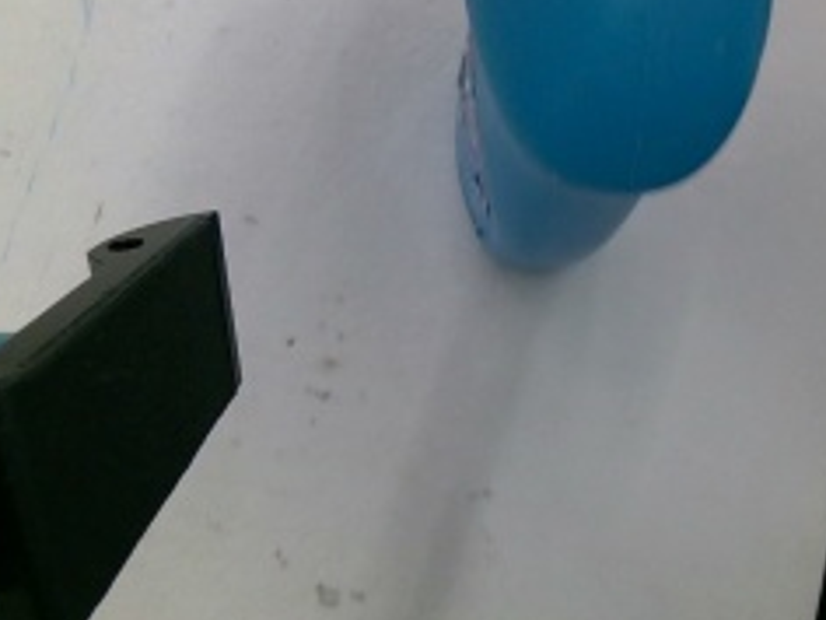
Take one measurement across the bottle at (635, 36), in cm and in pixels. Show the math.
Physical size ~ 4.6 cm
Opposite edges: (474, 36), (764, 36)
Size in pixels = 764 - 474 = 290 px
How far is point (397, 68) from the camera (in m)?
0.277
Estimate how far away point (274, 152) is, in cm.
26.9
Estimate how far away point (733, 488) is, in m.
0.265
